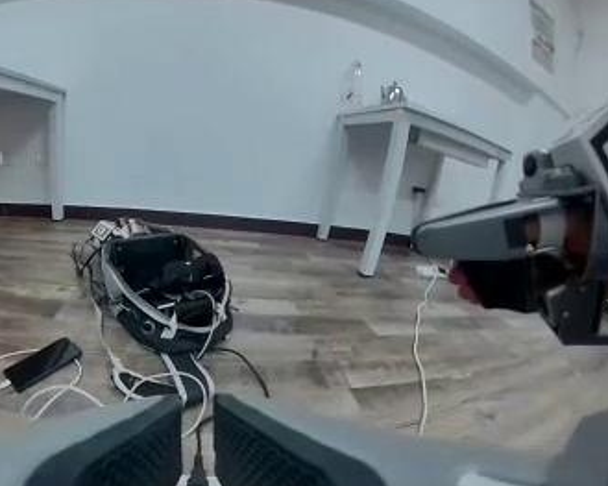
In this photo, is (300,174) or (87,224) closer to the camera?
(87,224)

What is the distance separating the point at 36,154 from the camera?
1.073 metres

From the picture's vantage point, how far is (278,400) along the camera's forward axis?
539 mm

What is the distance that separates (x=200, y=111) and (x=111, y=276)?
3.704 feet

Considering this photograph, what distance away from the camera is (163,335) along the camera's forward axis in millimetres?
544

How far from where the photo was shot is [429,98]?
1.851m

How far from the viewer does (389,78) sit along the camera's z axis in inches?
67.12

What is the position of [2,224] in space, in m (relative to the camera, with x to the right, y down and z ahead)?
(-1.625, -0.146, 0.958)

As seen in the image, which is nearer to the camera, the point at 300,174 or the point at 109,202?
the point at 109,202

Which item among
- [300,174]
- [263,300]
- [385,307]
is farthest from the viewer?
[300,174]

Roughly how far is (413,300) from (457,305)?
25.9 cm

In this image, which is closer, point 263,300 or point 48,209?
point 263,300

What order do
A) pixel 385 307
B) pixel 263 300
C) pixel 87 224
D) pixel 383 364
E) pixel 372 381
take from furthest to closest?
1. pixel 87 224
2. pixel 385 307
3. pixel 263 300
4. pixel 383 364
5. pixel 372 381

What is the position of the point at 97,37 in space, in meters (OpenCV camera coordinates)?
(-0.986, -1.153, 1.036)

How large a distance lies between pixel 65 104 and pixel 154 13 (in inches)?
27.52

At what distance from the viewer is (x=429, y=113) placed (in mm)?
1188

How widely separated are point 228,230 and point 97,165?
34.08 inches

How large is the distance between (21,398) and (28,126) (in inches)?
61.89

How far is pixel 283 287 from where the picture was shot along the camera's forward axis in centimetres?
106.9

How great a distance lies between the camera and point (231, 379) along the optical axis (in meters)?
0.555

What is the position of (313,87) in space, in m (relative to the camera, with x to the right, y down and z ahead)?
(0.093, -0.882, 1.558)

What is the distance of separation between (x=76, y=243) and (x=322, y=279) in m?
1.136

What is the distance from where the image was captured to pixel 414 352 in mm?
847
